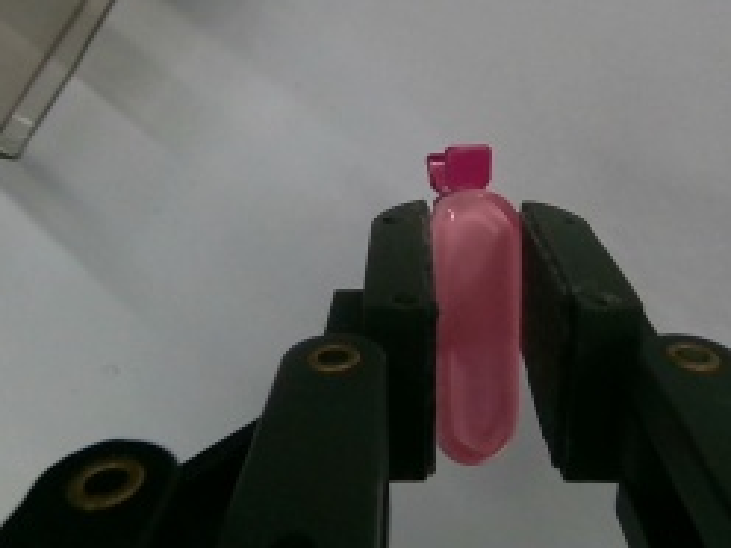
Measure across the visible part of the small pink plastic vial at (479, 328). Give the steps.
Actual span: about 4.8 cm
Edges: (474, 145), (483, 457)
Apparent span = sqrt((483 - 474)^2 + (457 - 145)^2) = 312 px
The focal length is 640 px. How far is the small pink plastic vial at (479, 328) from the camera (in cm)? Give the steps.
Depth = focal length * actual span / apparent span = 640 * 4.8 / 312 = 9.8 cm
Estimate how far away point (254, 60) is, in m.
0.168
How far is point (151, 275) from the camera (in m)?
0.165
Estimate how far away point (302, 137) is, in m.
0.164
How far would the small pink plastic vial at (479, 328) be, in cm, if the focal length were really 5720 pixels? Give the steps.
Depth = focal length * actual span / apparent span = 5720 * 4.8 / 312 = 88.0 cm
